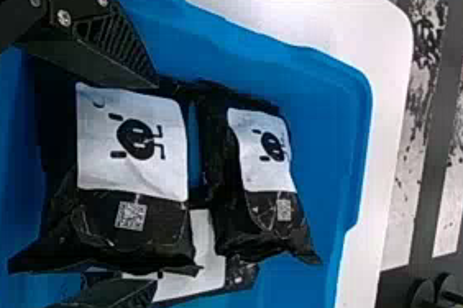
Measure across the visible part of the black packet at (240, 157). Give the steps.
True span: about 12.6 cm
Edge pixels: (223, 87), (266, 257)
Apparent span = sqrt((266 - 223)^2 + (257 - 87)^2) = 175 px
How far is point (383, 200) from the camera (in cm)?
44.5
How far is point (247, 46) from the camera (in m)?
0.212
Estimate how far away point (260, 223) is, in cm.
22.3
